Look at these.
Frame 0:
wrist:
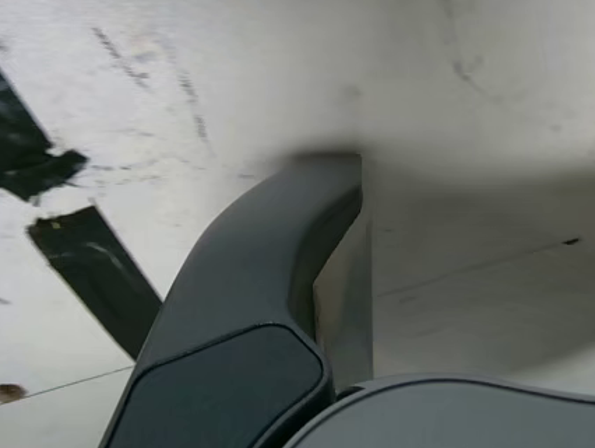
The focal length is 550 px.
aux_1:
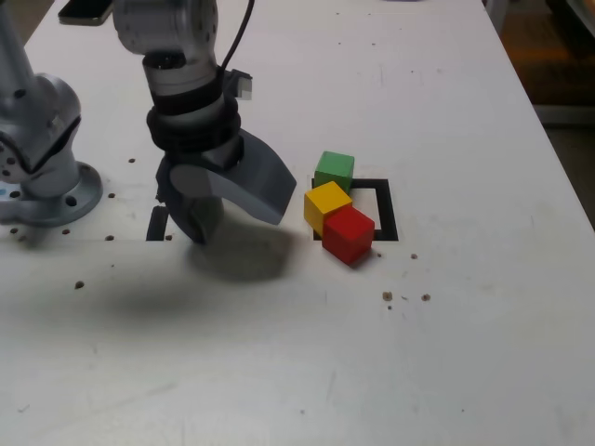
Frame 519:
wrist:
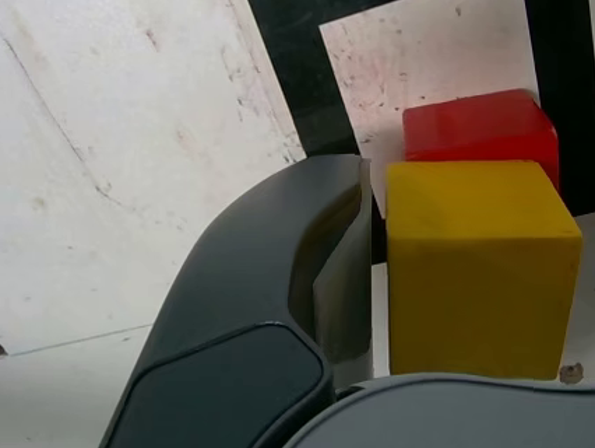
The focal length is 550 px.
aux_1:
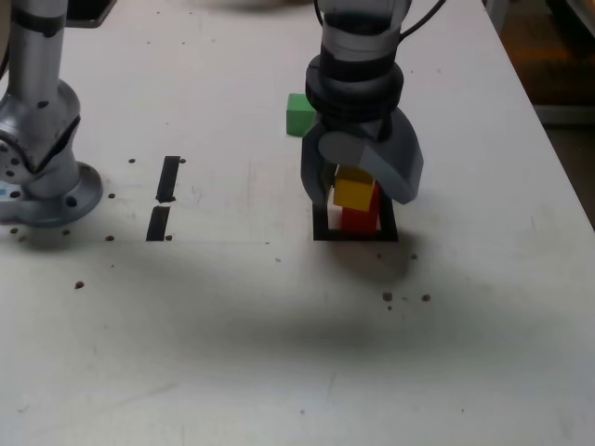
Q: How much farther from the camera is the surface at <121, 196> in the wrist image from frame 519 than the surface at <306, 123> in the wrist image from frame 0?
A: 8.6 cm
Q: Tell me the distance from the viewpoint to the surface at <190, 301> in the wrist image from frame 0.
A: 8.3 cm
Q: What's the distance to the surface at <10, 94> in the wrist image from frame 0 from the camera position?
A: 10.9 cm
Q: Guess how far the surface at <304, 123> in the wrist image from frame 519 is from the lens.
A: 18.1 cm
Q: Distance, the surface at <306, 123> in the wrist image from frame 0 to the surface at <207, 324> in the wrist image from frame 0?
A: 5.4 cm
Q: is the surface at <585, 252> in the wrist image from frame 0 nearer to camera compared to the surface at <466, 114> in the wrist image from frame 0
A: no
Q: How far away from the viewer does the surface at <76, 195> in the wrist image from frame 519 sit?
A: 20.4 cm
